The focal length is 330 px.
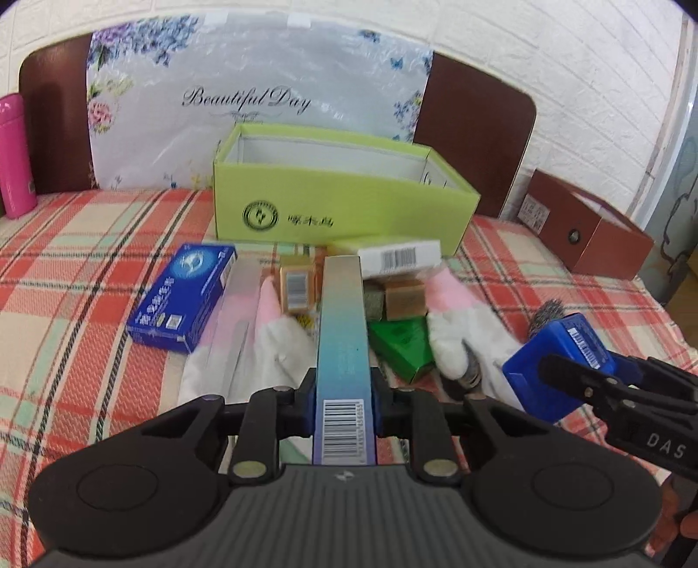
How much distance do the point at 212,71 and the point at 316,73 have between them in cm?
13.6

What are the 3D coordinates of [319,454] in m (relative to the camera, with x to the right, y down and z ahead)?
(-0.007, 0.047, 0.088)

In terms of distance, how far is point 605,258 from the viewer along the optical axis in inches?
17.08

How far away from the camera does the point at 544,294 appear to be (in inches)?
14.96

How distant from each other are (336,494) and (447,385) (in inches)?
7.98

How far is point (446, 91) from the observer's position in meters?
0.386

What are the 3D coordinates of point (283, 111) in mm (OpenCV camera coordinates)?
(-81, -244, 376)

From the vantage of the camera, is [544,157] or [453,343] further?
[544,157]

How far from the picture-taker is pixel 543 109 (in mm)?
430

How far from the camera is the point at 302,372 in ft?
0.667

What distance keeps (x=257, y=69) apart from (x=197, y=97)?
8.7cm

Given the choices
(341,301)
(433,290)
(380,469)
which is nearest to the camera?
(380,469)

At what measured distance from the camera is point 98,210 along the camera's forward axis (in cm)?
32.7

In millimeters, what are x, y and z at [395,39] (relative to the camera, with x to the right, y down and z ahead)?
(68, -341, 331)

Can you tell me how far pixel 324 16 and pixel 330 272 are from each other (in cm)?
38.4

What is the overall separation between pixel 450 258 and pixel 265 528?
0.385 meters

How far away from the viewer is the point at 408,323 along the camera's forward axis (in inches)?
10.26

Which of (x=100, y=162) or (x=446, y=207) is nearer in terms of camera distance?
(x=446, y=207)

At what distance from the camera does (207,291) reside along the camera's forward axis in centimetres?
23.6

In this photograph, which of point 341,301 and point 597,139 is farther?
point 597,139

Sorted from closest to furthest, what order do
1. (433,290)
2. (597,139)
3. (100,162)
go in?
1. (433,290)
2. (100,162)
3. (597,139)

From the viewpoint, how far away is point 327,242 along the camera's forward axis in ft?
1.123

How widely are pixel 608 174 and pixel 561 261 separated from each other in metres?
0.350
